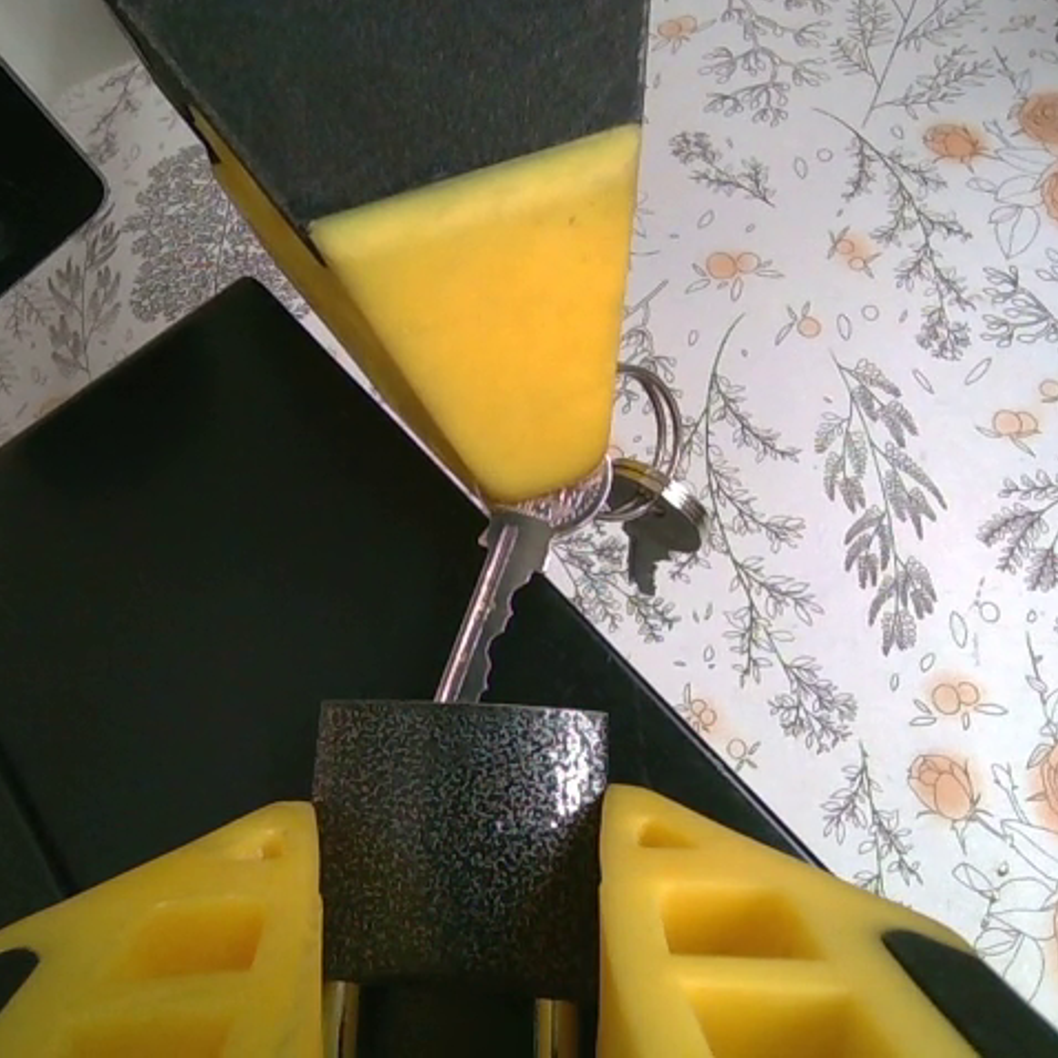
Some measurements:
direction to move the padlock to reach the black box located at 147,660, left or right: left
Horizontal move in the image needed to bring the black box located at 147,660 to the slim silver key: right.
